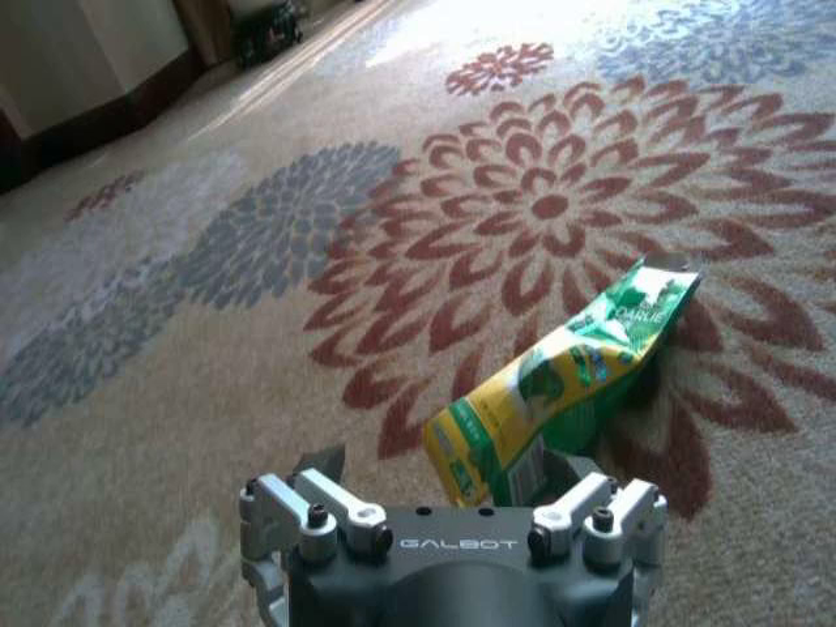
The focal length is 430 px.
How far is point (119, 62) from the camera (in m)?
1.519
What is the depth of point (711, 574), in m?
0.216
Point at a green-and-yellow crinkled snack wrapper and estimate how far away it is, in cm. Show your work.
Location: (564, 379)
Edge pixels: (444, 485), (686, 302)
Apparent size = sqrt((686 - 444)^2 + (485 - 302)^2) = 303 px
Physical size ≈ 19.7 cm
Depth = focal length * physical size / apparent size = 430 * 19.7 / 303 = 28.0 cm
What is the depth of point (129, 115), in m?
1.544
